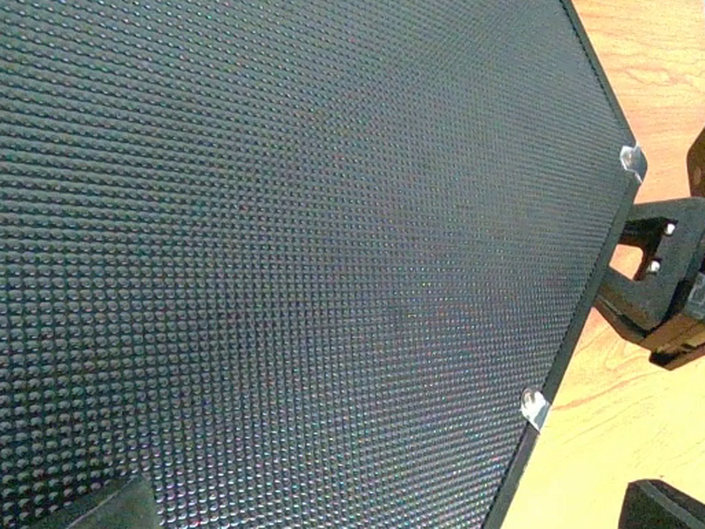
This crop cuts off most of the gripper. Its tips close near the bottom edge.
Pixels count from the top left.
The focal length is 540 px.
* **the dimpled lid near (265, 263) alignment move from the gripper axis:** left: 3 cm, up: 3 cm
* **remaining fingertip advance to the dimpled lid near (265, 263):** 5 cm
